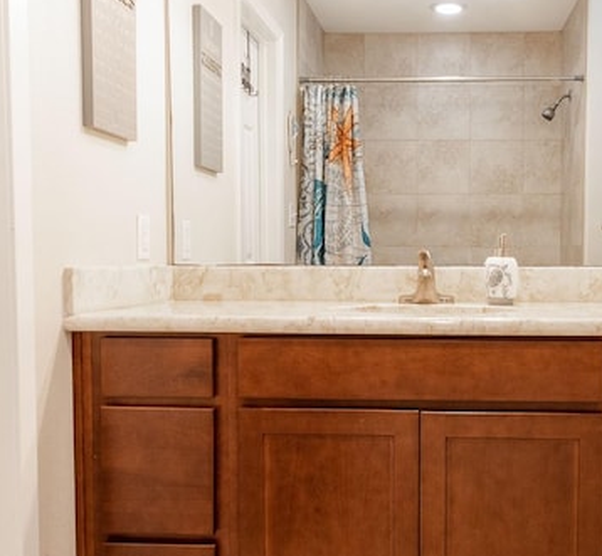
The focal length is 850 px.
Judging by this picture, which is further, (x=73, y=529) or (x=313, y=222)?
(x=313, y=222)

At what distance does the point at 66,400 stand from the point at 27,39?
761 mm

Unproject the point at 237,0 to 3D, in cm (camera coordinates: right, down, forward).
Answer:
(-19, -81, 248)

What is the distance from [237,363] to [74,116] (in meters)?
0.64

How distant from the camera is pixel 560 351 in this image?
1.82 m

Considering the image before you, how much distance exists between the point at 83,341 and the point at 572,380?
1.06 meters

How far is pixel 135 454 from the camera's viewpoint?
1874mm

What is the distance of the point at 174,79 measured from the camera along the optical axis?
2.49m

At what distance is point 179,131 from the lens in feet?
8.19

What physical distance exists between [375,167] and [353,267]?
0.98 ft

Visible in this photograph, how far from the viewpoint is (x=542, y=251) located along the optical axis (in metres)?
2.42

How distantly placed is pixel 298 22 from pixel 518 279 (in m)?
0.97

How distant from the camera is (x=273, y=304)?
2355 mm

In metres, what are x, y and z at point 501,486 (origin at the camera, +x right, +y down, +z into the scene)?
(0.43, 0.45, 1.83)

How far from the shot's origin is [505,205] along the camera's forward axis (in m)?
2.41

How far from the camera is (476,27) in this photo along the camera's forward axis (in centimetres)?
242

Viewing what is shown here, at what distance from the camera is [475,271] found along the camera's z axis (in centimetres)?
244

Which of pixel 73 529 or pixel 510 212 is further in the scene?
pixel 510 212

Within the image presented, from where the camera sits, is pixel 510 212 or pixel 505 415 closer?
pixel 505 415

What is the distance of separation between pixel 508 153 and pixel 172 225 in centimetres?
99

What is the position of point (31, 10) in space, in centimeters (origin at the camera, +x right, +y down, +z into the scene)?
(-52, -52, 163)
